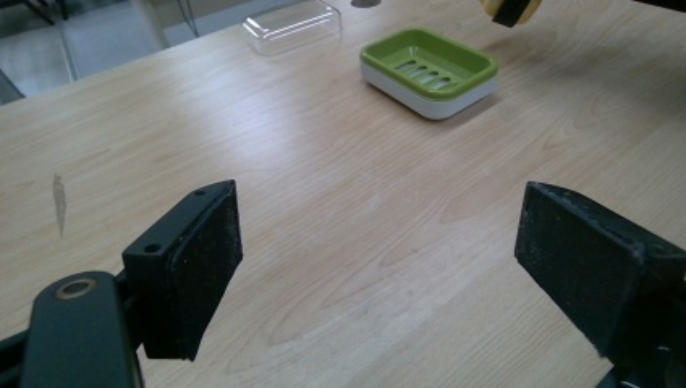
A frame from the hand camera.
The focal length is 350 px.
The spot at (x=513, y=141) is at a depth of 0.326 metres.
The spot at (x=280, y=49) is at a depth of 0.497 metres.
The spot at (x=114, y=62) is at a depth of 2.079 metres.
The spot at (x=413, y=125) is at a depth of 0.355 metres.
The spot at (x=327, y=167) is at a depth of 0.327 metres.
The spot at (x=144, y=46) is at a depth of 2.215 metres.
